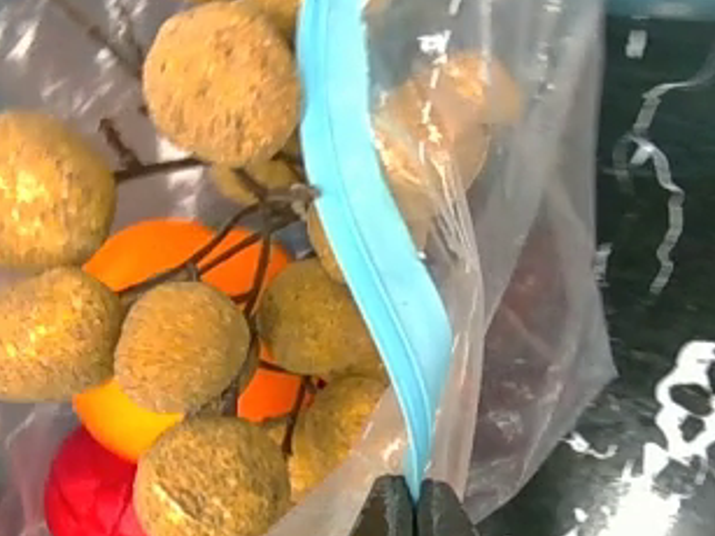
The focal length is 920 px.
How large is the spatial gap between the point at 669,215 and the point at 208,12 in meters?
0.23

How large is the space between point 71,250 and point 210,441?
3.9 centimetres

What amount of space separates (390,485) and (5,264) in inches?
2.88

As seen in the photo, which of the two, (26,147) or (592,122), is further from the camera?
(592,122)

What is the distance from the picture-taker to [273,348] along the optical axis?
177 mm

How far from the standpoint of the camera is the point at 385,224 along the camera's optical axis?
0.14 m

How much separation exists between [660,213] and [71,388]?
24.3 cm

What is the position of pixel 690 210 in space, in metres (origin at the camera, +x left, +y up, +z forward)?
(-0.122, 0.021, 0.330)

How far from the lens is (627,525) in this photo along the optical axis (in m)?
0.31

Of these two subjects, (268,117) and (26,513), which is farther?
(26,513)

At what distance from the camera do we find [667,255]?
0.33 meters

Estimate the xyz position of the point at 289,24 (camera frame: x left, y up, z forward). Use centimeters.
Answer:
(1.0, 3.8, 15.0)

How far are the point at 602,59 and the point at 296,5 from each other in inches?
8.78

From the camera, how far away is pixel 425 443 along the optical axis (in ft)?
0.45

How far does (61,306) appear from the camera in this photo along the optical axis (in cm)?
14.7

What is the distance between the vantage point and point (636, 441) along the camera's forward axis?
318mm

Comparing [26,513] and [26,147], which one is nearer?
[26,147]

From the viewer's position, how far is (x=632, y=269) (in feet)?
1.08

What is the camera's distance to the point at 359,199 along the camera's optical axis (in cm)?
14.4

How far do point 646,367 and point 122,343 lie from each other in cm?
22.4

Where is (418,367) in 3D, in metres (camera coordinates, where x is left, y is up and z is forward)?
(-0.009, -0.015, 0.139)
